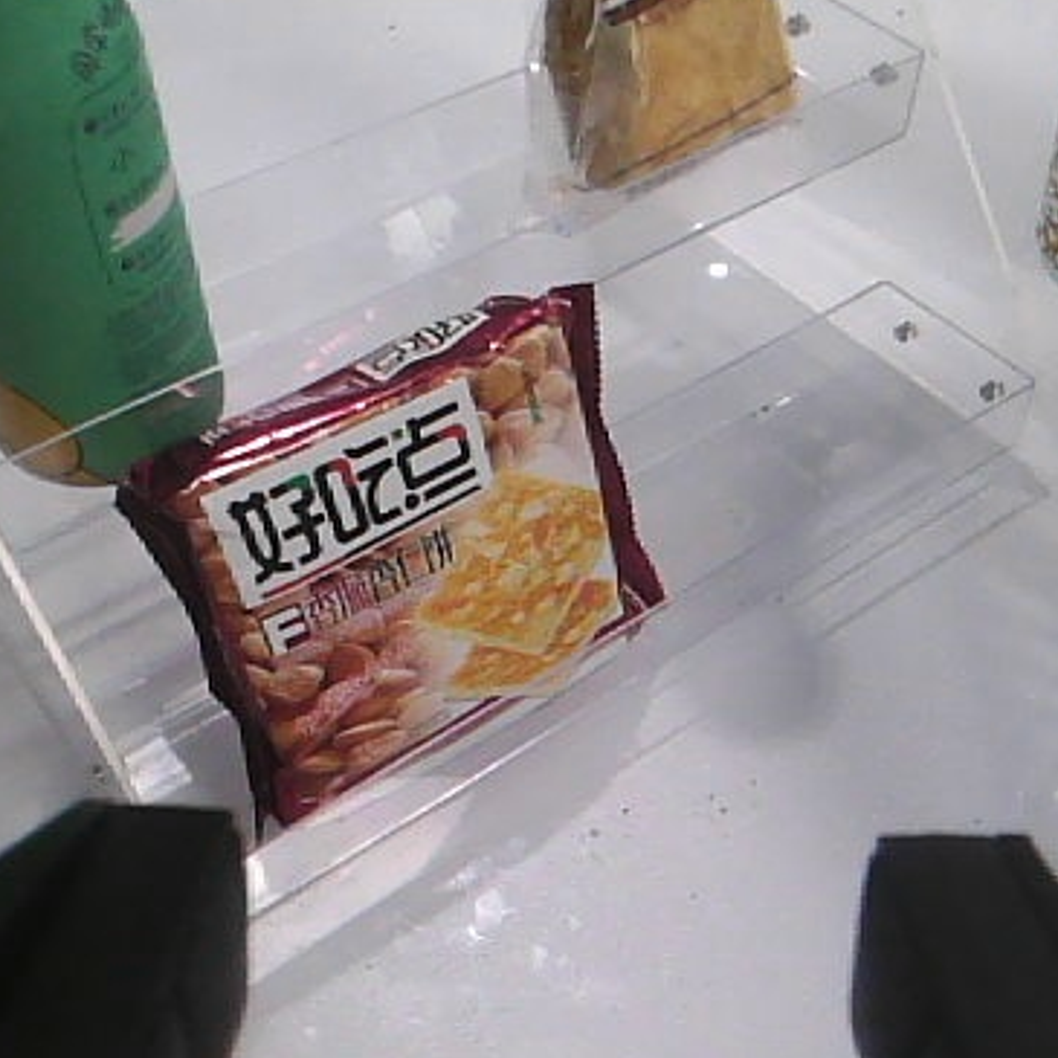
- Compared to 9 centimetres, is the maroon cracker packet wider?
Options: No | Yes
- Yes
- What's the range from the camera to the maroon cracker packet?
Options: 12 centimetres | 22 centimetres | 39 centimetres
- 39 centimetres
